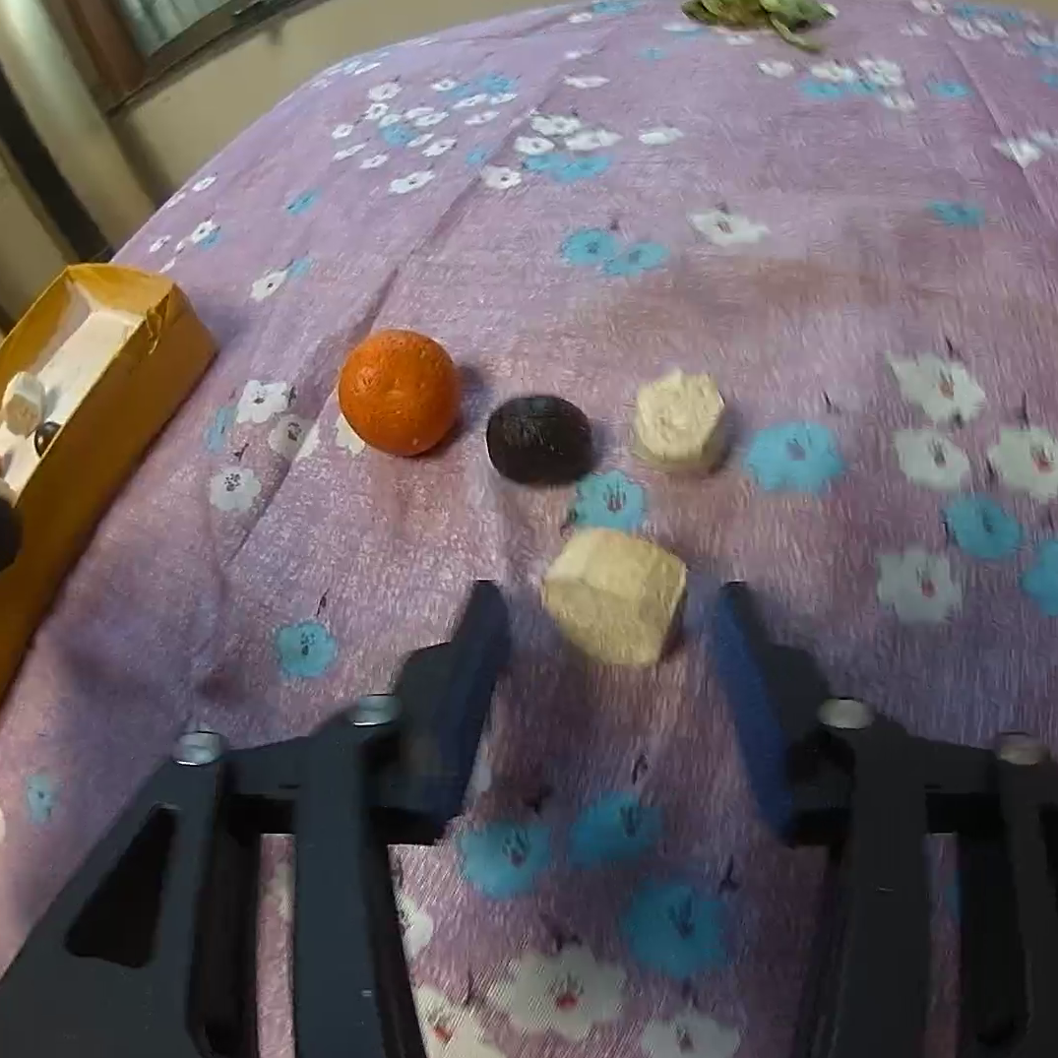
- Width across the dark round fruit near 538,438, please. Give it in inches.
- 1in.
- At what distance from the camera does the dark round fruit near 538,438 appear (inches)?
- 6in.
- What distance separates the small orange fruit near 397,381 from the camera (inches)?
- 6in.
- Q: distance between the dark round fruit near 538,438 and the purple flowered cloth near 992,287 (inches)?
- 6in.
